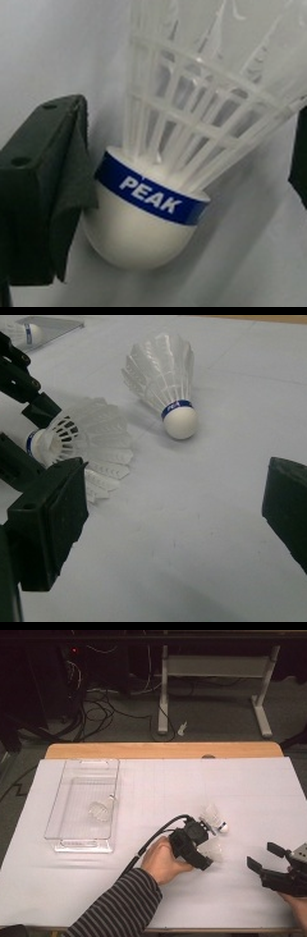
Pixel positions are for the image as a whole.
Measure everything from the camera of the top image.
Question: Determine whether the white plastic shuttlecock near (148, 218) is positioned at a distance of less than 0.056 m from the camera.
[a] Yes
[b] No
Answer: b

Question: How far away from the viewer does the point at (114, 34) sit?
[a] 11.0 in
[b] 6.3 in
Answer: b

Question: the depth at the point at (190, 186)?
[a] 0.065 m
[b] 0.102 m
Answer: b

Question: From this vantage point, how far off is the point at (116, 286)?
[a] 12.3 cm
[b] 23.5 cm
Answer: a

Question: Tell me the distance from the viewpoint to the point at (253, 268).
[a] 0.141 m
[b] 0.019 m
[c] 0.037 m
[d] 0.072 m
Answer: a

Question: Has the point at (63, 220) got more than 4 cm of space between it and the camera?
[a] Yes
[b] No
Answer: a

